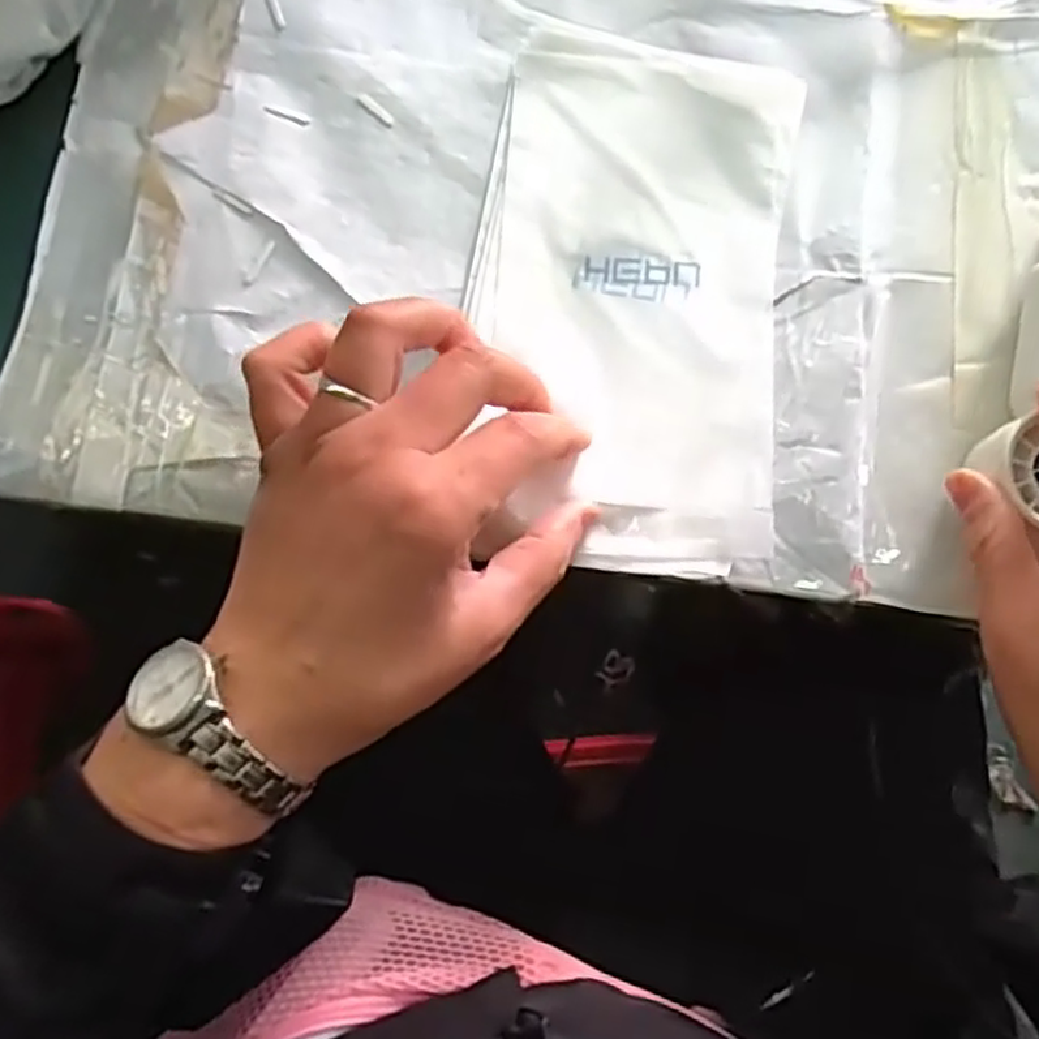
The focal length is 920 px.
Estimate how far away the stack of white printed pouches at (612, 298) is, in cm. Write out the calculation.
Edges: (641, 42), (605, 569)
Actual size: about 20.9 cm
Size in the image = sqrt((641 - 605)^2 + (569 - 42)^2) = 528 px
Distance from the camera = focal length * actual size / size in the image = 920 * 20.9 / 528 = 36.4 cm
